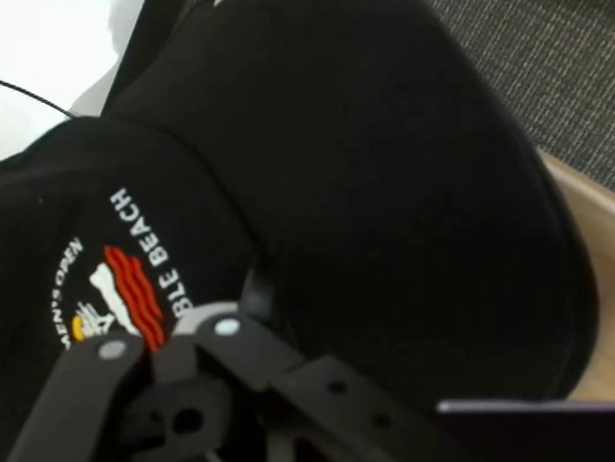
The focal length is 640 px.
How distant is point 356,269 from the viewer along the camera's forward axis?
0.138 m

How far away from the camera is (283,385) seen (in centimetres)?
9.3

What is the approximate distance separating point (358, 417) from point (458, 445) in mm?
14

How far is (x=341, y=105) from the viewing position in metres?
0.142

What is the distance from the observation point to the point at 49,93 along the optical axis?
1151 mm

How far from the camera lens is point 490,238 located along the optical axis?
0.428 ft

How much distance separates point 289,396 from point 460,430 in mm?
24

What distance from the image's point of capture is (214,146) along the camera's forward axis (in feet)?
0.510

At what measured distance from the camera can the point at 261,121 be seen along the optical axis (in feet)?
0.497

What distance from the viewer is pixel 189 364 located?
0.115m

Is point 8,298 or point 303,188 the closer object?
point 303,188

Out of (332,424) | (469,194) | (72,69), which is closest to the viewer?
(332,424)

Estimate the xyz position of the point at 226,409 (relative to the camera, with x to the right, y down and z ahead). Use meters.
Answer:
(-0.014, 0.032, 0.116)

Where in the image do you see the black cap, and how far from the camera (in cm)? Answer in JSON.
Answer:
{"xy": [374, 167], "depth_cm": 13.8}

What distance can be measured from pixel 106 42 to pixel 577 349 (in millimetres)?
1182

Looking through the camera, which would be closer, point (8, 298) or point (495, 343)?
point (495, 343)

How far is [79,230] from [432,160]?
8.6cm

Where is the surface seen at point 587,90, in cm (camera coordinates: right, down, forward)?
(39.0, -19.6, 86.9)
